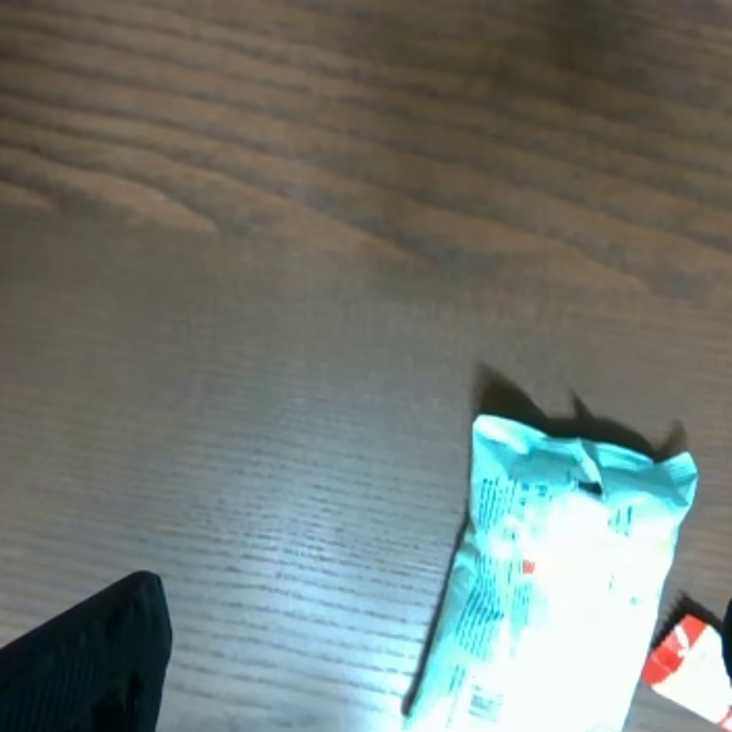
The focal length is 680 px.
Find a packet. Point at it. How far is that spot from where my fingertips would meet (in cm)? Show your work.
Where the fingertips would meet: pixel (435, 612), depth ≈ 9.5 cm
Packet: pixel (577, 507), depth ≈ 23.1 cm
Forward = object depth - fingertip depth = 23.1 - 9.5 = 13.6 cm
Right of the fingertips ≈ 4.7 cm
Down from the fingertips ≈ 1.2 cm
Total distance = √(forward² + right² + down²) = √(13.6² + 4.7² + 1.2²) = 14.4 cm
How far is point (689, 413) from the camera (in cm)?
25.6
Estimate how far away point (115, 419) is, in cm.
25.4
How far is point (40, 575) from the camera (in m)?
0.258
